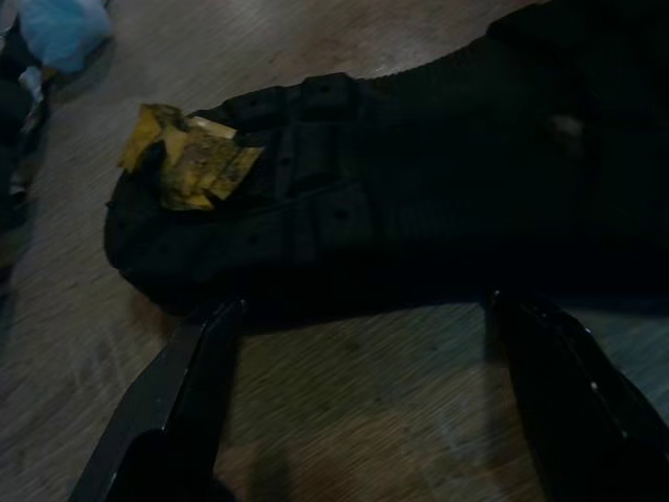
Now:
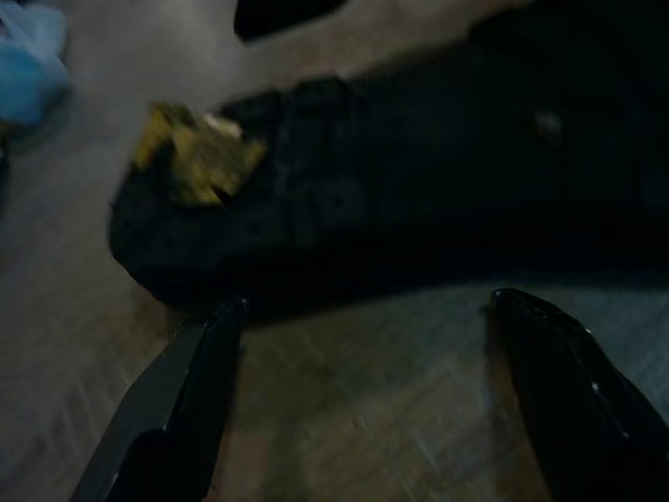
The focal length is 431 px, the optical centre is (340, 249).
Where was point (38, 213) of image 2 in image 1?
[75, 163]
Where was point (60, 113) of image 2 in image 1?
[100, 62]
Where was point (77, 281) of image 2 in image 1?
hidden
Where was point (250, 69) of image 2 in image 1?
[293, 28]
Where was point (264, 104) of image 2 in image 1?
moved
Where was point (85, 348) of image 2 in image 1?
[114, 300]
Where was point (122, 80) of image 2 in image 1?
[163, 31]
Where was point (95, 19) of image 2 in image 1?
out of view
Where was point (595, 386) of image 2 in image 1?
on the gripper
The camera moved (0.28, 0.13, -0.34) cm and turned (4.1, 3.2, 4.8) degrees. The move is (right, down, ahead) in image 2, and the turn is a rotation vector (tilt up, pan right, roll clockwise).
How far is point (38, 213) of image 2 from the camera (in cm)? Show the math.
Same point in image 1: (75, 163)
Lens distortion: small
Without the rotation = (75, 163) rotated by (-4.1, -3.2, -4.8) degrees = (38, 216)
Disparity in y = 216 - 213 = 3 px, too small to triangulate
Depth by eye ~ 23.2 cm
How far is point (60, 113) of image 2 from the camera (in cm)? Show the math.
Same point in image 1: (100, 62)
Lens distortion: small
Without the rotation = (100, 62) rotated by (-4.1, -3.2, -4.8) degrees = (61, 114)
Disparity in x = 61 - 60 = 1 px, too small to triangulate
Depth by eye ~ 28.3 cm
